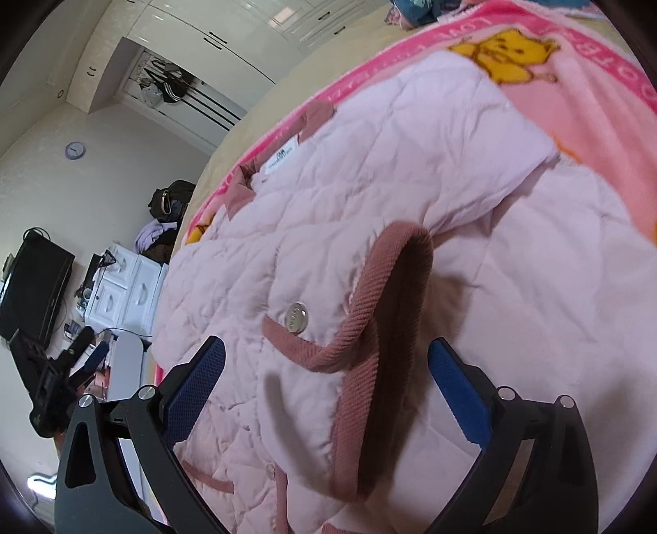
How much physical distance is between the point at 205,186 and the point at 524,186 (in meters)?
1.103

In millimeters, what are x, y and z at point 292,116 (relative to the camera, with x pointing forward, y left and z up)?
(489, 77, 345)

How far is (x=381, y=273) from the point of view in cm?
8.9

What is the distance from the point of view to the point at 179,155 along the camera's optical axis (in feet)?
8.060

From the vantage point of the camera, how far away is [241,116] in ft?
8.501

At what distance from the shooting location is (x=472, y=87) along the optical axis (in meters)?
0.128

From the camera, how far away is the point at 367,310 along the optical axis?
89 mm

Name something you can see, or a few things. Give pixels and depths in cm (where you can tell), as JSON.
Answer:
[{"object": "jacket", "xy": [411, 173], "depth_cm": 14.4}, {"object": "metal snap button", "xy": [296, 317]}]

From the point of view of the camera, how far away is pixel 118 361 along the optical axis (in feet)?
3.119

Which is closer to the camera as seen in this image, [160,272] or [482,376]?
[482,376]

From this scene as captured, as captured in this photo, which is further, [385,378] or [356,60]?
[356,60]

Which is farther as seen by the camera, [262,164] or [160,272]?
[160,272]

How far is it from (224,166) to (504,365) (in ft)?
3.253

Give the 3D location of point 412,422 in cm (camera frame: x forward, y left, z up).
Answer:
(10.6, -4.4, -7.8)

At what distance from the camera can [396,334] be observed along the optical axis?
10.8 cm

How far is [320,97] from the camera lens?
0.432 meters

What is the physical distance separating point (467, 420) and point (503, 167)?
129 millimetres

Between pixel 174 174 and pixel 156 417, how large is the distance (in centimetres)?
299.2
